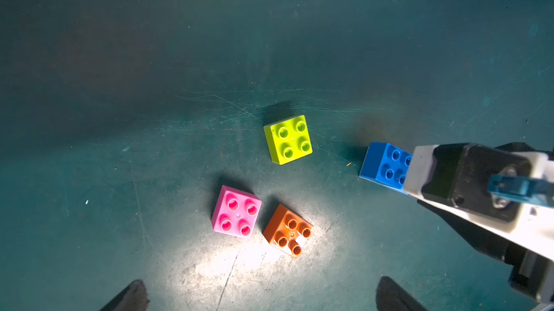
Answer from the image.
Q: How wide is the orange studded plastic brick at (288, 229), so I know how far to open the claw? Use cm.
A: I'd estimate 3.7 cm.
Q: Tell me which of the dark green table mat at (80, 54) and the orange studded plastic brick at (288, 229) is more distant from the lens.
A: The orange studded plastic brick is more distant.
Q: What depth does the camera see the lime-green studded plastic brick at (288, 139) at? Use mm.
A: Estimated at 186 mm.
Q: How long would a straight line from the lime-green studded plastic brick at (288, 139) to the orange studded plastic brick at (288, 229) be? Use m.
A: They're about 0.073 m apart.
